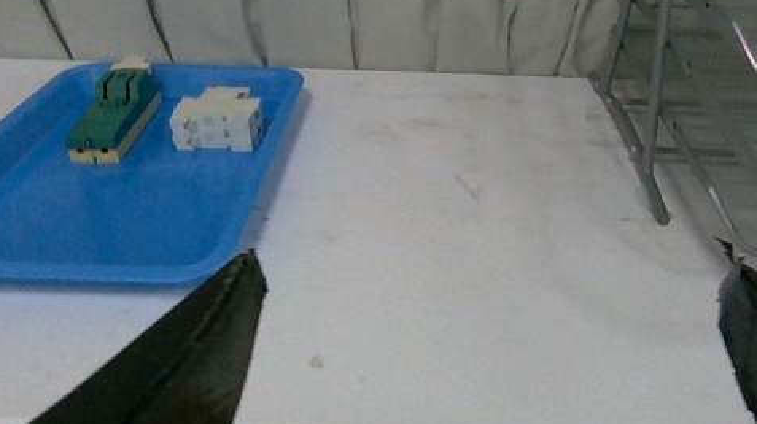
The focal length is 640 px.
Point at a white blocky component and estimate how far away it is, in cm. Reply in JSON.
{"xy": [223, 116], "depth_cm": 59.3}
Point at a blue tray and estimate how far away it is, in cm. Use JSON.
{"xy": [15, 212], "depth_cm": 52.2}
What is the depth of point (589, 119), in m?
0.689
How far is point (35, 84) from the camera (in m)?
0.712
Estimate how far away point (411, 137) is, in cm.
64.5
